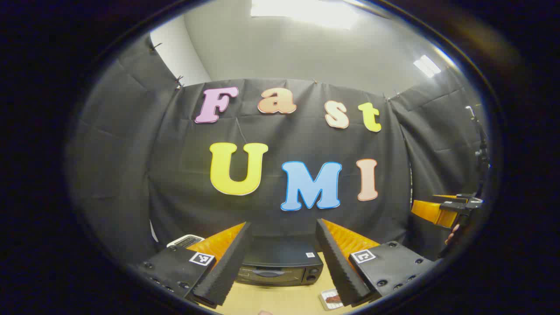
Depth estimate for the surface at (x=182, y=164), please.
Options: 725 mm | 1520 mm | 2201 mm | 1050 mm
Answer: 725 mm
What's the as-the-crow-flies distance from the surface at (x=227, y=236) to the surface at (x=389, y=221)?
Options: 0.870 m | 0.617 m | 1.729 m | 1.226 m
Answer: 1.226 m
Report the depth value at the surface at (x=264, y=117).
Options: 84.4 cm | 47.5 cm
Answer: 84.4 cm
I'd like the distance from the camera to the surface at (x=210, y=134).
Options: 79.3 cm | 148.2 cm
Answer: 79.3 cm
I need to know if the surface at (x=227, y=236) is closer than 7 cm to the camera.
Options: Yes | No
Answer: No
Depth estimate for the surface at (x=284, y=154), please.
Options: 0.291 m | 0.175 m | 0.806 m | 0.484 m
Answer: 0.806 m
